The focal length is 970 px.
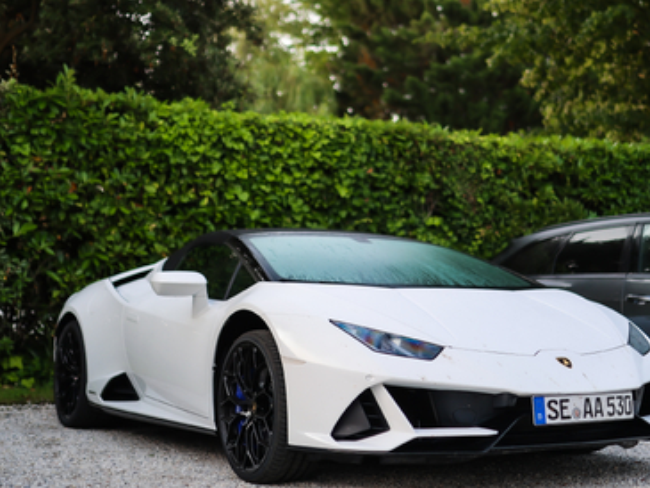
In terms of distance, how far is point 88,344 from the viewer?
20.4ft

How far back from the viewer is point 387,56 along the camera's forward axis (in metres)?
31.1

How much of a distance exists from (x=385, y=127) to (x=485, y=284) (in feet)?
12.3

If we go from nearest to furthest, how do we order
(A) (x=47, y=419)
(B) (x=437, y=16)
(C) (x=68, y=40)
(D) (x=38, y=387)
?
(A) (x=47, y=419)
(D) (x=38, y=387)
(C) (x=68, y=40)
(B) (x=437, y=16)

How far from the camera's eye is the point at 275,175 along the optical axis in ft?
27.3

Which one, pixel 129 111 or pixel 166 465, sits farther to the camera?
pixel 129 111

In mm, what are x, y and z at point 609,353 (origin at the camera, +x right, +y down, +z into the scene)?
(1329, 512, 4431)

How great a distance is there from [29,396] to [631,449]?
460cm

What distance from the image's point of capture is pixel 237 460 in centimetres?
460

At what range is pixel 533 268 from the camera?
7608 mm

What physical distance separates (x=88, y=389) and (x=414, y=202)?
3836 mm

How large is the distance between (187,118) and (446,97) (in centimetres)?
2244

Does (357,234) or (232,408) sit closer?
(232,408)

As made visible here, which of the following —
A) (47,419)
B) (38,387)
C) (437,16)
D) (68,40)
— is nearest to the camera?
(47,419)

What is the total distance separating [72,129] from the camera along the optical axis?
25.5 feet

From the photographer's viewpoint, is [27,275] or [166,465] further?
[27,275]

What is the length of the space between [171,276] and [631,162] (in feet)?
21.1

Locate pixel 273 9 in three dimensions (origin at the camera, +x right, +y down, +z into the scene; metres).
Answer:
(-1.88, -8.62, 35.87)

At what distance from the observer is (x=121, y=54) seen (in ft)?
56.4

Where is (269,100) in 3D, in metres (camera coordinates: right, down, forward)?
(-1.66, -4.34, 29.49)

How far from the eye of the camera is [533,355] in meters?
4.22

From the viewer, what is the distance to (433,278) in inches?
205

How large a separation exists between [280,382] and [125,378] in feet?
5.95
